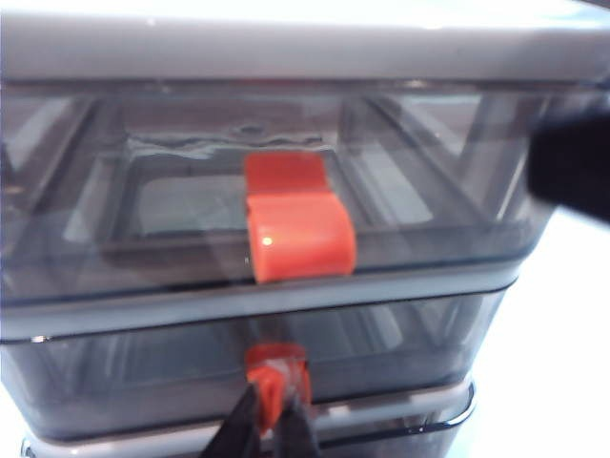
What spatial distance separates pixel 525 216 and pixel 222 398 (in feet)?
0.271

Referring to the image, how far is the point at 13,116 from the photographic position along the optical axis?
62 mm

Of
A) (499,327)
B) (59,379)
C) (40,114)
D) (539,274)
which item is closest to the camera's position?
(40,114)

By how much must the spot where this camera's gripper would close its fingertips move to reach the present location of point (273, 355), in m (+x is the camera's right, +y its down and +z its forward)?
(0.000, -0.008, 0.008)

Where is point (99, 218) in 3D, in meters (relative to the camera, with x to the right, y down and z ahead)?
(-0.037, -0.002, 0.075)

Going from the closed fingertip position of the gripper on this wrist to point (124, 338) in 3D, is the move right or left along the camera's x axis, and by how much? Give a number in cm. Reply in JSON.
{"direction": "left", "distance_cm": 3.0}

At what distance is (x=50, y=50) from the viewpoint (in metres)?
0.058

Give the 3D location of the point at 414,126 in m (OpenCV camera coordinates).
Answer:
(0.018, -0.018, 0.077)

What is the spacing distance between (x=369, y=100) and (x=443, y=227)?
34 mm

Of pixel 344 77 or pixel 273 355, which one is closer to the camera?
pixel 344 77

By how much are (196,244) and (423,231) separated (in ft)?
0.152

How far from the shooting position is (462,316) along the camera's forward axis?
0.361 feet

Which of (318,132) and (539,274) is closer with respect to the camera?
(318,132)

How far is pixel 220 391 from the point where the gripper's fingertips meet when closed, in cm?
1.7

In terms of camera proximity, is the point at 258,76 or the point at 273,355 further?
the point at 273,355

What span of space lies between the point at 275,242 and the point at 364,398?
72 millimetres

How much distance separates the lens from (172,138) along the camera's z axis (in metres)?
0.069

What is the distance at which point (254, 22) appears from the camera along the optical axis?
0.203 feet

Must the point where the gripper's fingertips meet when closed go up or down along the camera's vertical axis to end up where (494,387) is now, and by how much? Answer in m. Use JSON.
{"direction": "down", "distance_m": 0.036}

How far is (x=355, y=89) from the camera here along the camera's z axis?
7.0cm

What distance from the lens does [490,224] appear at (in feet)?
0.309

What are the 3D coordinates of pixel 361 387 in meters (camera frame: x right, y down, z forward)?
(0.013, 0.043, 0.118)

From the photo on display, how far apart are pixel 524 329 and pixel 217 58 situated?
8.97 inches

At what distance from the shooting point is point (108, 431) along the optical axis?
0.348ft

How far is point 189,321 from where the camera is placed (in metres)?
0.090

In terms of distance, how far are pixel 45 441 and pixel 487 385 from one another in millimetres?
178

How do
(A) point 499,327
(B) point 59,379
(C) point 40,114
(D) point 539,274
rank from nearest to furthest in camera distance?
(C) point 40,114 → (B) point 59,379 → (A) point 499,327 → (D) point 539,274
